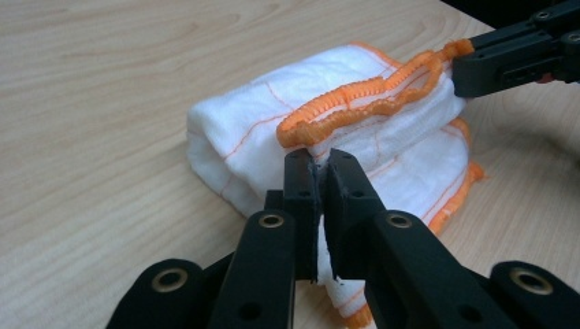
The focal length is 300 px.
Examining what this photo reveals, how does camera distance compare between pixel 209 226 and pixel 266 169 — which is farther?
pixel 209 226

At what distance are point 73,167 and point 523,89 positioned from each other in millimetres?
357

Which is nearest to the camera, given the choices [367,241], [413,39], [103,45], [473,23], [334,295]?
[367,241]

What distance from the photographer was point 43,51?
0.631ft

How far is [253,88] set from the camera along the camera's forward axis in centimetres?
14.4

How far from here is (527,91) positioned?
10.84 inches

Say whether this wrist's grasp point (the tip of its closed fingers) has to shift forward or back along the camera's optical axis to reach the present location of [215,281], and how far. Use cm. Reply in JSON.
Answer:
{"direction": "back", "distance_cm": 5.0}

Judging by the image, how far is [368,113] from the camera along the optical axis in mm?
110

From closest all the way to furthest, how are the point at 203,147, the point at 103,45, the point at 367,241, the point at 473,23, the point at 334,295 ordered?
the point at 367,241 → the point at 334,295 → the point at 203,147 → the point at 103,45 → the point at 473,23

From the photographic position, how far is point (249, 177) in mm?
113

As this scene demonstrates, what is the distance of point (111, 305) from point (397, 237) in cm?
10.9

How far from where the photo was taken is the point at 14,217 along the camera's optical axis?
0.125m

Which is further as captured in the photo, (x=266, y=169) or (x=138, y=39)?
(x=138, y=39)

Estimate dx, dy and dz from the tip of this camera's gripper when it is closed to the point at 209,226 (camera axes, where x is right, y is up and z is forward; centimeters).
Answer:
(-4.7, -2.1, 2.4)

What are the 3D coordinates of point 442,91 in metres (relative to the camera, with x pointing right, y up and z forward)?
(0.073, 0.035, 0.141)

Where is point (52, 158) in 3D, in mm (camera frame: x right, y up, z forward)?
(-117, 3, 145)

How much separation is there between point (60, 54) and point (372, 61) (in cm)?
20.5

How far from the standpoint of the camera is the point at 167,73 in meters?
0.200

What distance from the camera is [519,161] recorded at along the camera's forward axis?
20.9cm

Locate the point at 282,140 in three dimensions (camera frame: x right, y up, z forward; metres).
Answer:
(-0.003, 0.008, 0.101)

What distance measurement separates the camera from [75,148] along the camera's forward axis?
0.151 metres

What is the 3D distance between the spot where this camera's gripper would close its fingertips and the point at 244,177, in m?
0.028

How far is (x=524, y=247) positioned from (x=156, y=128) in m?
0.216

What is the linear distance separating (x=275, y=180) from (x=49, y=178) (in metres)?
0.112

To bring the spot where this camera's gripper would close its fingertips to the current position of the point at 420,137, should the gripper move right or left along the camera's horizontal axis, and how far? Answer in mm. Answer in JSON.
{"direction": "right", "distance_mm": 52}

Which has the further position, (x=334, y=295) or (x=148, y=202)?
(x=148, y=202)

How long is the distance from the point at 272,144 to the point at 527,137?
223 mm
